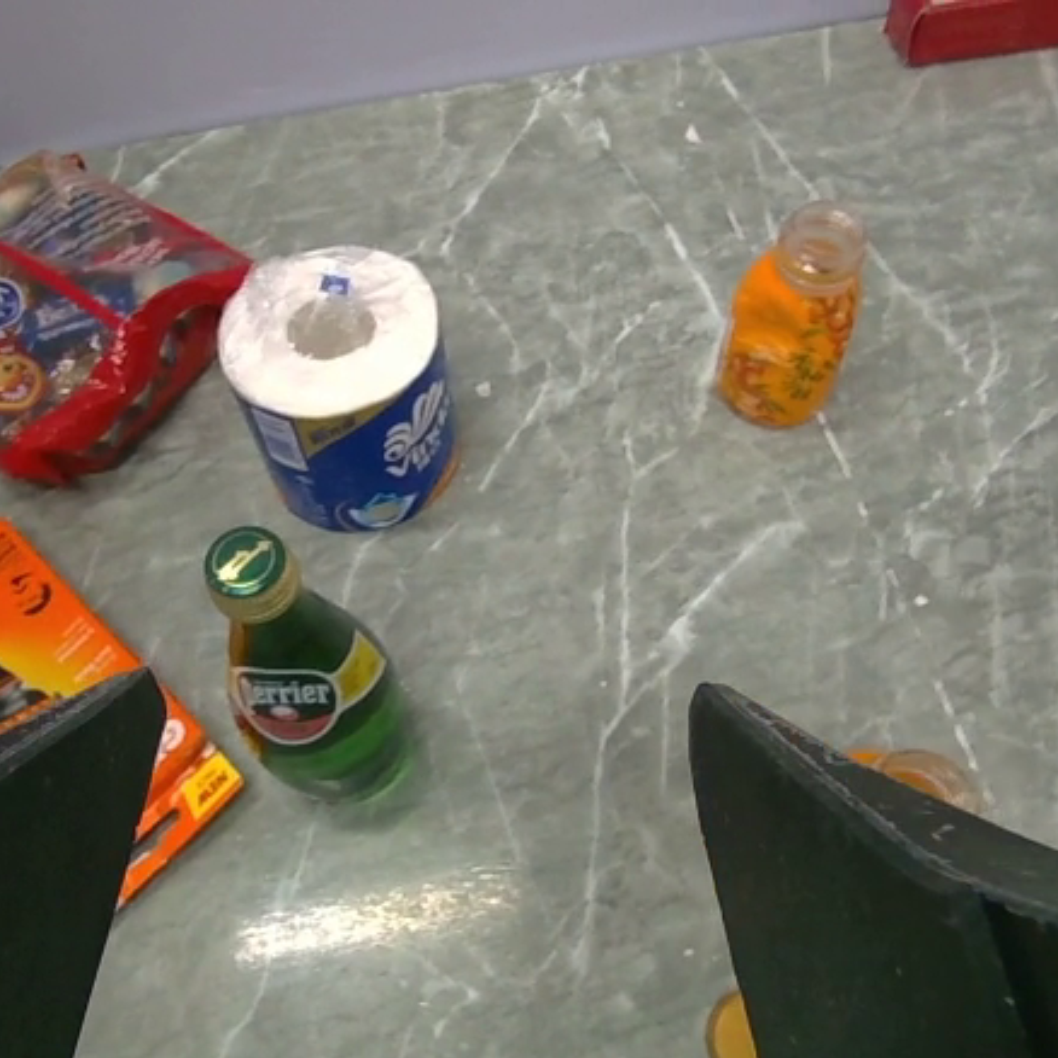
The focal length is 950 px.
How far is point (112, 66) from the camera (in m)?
0.63
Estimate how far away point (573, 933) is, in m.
0.41
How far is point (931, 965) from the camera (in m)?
0.07
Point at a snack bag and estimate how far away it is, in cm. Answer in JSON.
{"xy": [27, 312], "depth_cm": 50.9}
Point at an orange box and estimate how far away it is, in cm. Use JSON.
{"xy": [27, 665], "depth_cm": 45.6}
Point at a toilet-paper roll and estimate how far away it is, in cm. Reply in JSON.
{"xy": [334, 387], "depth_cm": 42.2}
